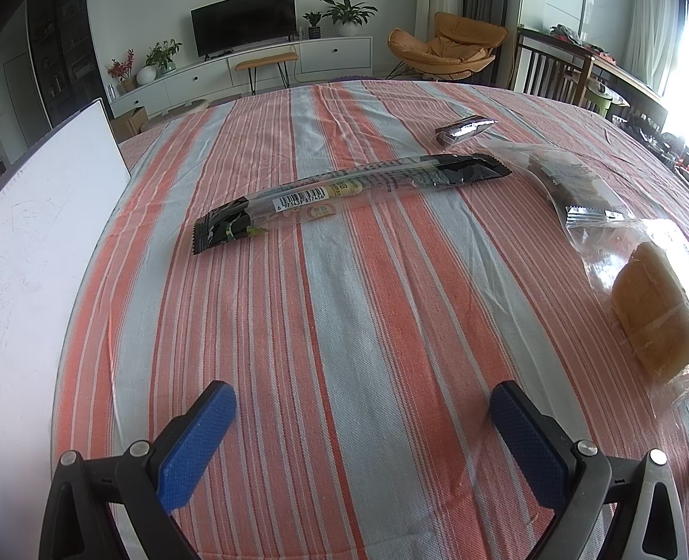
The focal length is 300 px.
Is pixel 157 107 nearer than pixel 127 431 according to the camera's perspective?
No

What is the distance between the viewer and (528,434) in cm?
7.1

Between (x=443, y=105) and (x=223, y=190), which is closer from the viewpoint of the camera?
(x=223, y=190)

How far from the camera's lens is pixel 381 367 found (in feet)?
0.390

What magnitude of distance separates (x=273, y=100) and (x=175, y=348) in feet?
1.168

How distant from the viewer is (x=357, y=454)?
97mm

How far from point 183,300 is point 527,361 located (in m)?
0.175

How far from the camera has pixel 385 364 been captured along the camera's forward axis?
4.72 inches

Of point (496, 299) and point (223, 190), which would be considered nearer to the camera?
point (496, 299)

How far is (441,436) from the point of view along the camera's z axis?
0.325 feet

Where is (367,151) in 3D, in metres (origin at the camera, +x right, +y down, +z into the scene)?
(0.018, -0.108, 0.235)

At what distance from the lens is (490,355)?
119 mm

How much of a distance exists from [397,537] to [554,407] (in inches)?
3.36

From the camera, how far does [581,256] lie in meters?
0.156

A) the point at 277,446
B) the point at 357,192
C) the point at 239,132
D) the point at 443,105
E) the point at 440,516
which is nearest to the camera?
the point at 440,516

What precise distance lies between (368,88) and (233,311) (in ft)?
1.247

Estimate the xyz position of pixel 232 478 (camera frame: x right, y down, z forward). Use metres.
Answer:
(-0.045, 0.075, 0.091)

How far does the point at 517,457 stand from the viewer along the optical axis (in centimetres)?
7.4

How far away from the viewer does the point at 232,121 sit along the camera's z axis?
0.313 meters

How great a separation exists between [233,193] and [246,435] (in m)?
0.167

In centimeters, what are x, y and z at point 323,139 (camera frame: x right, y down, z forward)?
(-2.0, -12.8, 25.3)

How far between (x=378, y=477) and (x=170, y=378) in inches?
3.97

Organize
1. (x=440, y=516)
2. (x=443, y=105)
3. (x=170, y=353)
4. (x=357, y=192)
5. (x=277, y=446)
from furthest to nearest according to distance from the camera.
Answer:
(x=443, y=105), (x=357, y=192), (x=170, y=353), (x=277, y=446), (x=440, y=516)
